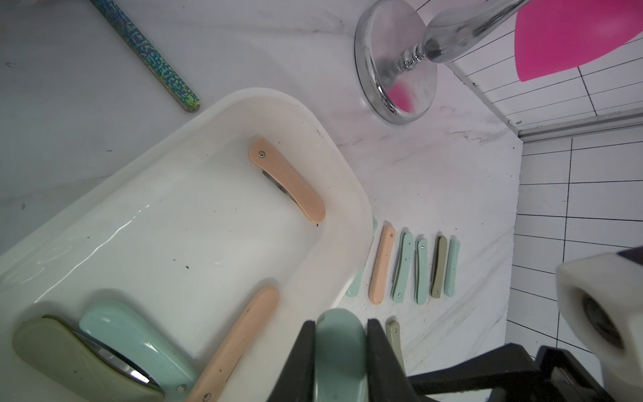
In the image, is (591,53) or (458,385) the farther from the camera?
(591,53)

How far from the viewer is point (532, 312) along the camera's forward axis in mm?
595

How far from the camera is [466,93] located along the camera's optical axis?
1.486ft

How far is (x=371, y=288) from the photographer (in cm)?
30.0

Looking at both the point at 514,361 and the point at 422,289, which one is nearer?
the point at 514,361

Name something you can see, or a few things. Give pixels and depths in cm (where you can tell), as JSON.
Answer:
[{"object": "storage box", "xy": [352, 188]}, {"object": "peach knife", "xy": [287, 182], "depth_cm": 22.3}]

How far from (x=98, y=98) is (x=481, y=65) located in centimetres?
56.9

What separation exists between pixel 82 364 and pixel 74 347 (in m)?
0.01

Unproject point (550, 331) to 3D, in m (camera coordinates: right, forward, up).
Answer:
(0.549, 0.564, -0.305)

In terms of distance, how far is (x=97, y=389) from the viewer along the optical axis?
147mm

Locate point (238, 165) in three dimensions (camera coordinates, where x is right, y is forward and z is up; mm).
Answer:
(-83, 203, 30)

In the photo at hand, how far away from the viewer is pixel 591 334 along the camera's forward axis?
92 mm

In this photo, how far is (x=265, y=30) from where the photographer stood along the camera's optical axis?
0.714 feet

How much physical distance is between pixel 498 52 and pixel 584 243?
1.610 feet

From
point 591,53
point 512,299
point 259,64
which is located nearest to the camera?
point 259,64

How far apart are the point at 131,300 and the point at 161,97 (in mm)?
142

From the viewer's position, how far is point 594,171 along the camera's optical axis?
0.56 metres

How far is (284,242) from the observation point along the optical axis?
0.758ft
